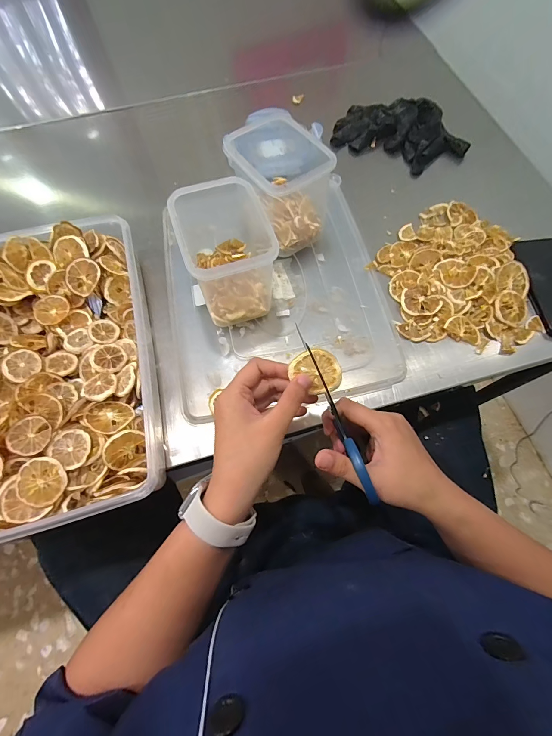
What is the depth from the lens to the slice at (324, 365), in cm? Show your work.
Edge pixels: (288, 372), (342, 372)
Real span parallel to the image plane ≈ 5.0 cm
Span in pixels = 342 - 288 = 54 px
Focal length ≈ 320 px
Depth = focal length · real span / span in pixels = 320 · 5.0 / 54 = 29.6 cm
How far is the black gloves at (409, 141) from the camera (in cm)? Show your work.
Edge pixels: (347, 110), (467, 152)
Real span parallel to the image plane ≈ 22.2 cm
Span in pixels = √((467 - 347)² + (152 - 110)²) = 127 px
Depth = focal length · real span / span in pixels = 320 · 22.2 / 127 = 55.9 cm
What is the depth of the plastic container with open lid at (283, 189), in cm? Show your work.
Edge pixels: (249, 116), (317, 238)
Real span parallel to the image plane ≈ 18.9 cm
Span in pixels = √((317 - 249)² + (238 - 116)²) = 140 px
Depth = focal length · real span / span in pixels = 320 · 18.9 / 140 = 43.2 cm
